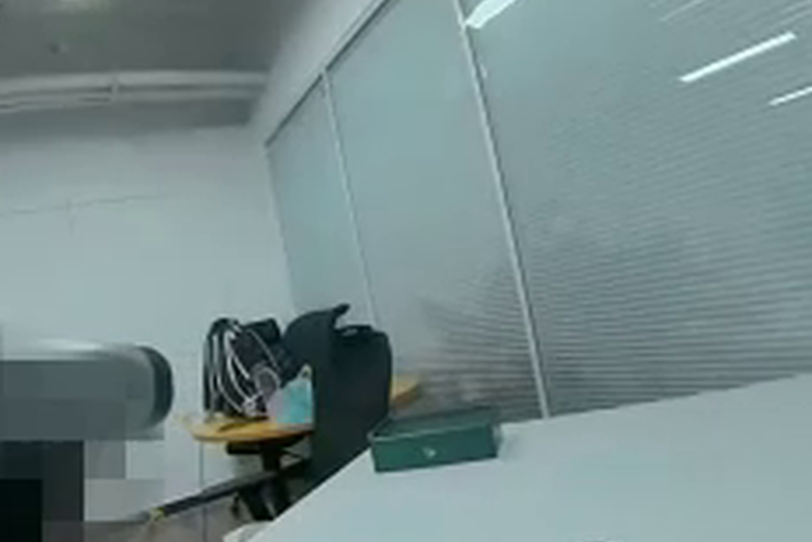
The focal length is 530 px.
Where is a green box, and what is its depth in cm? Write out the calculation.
Location: (449, 435)
Opposite edges: (371, 446), (500, 430)
Span in pixels = √((500 − 371)² + (446 − 430)²) = 130 px
Physical span ≈ 24.1 cm
Distance = focal length × physical span ÷ span in pixels = 530 × 24.1 ÷ 130 = 98.3 cm
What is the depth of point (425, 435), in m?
0.940
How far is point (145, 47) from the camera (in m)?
2.785
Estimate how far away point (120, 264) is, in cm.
269.1
